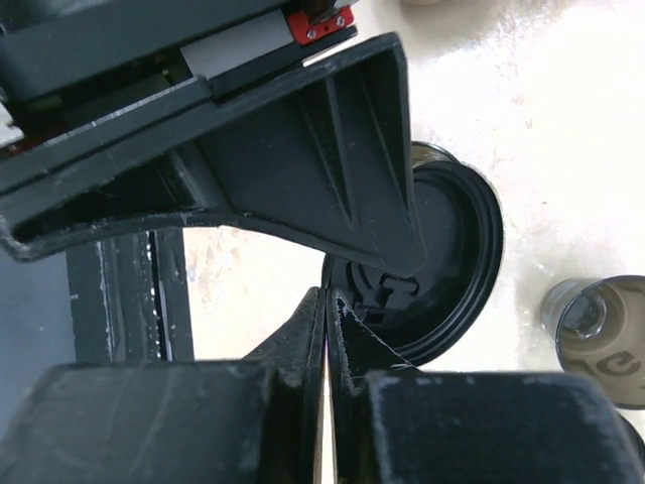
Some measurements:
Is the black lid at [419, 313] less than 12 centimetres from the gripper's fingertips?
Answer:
Yep.
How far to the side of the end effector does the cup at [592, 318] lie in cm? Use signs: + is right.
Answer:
22.9
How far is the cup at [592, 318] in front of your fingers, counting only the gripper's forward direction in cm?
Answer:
9.0
